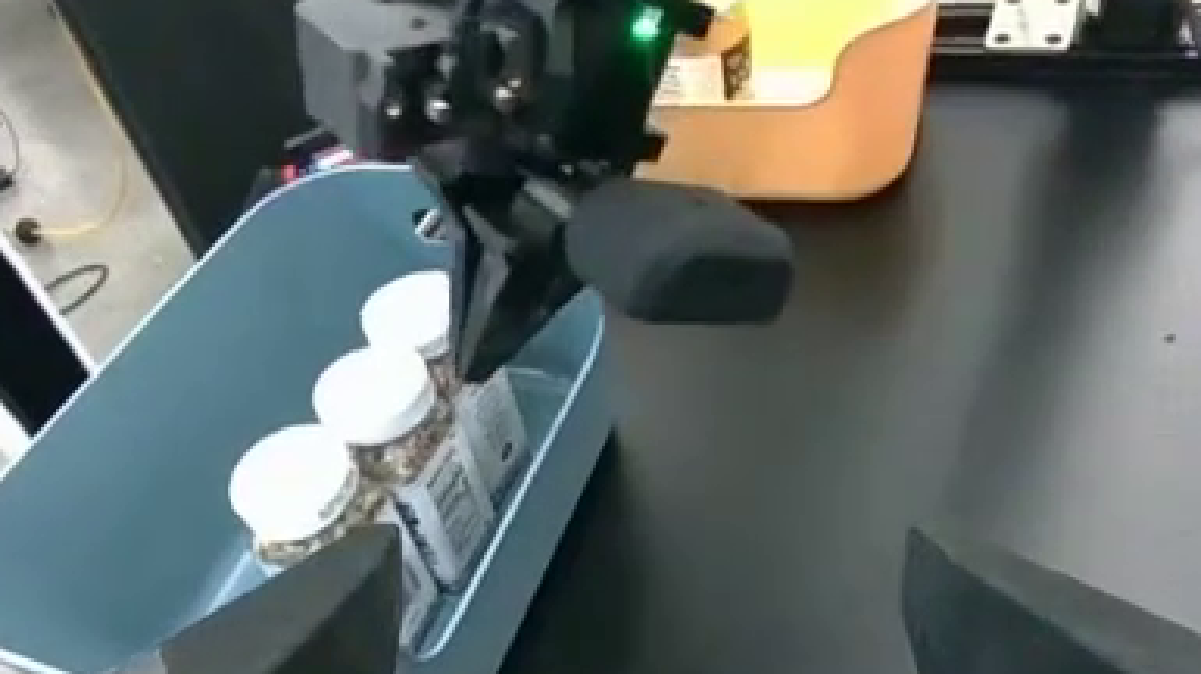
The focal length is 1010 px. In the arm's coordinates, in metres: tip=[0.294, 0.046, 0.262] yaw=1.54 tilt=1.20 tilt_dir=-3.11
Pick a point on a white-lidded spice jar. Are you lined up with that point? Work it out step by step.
White-lidded spice jar: at (379, 404)
Going straight down, the gripper lands: below the picture
Offset right in the picture: about -0.112 m
Offset up in the picture: about 0.219 m
Picture right, in the arm's axes = (cos(yaw), sin(yaw)) = (cos(1.54), sin(1.54)) = (0.031, 1.000)
Picture up, in the arm's axes = (-sin(yaw), cos(yaw)) = (-1.000, 0.031)
Move = offset right * picture right + offset up * picture up = -0.112 * (0.031, 1.000) + 0.219 * (-1.000, 0.031) = (-0.222, -0.105) m
New position = tip + move = (0.294, 0.046) + (-0.222, -0.105) = (0.072, -0.059) m
Distance to move = sqrt((-0.222)^2 + (-0.105)^2) = 0.246 m
Lined up (within 0.02 m)? 0.246 >= 0.02, so no
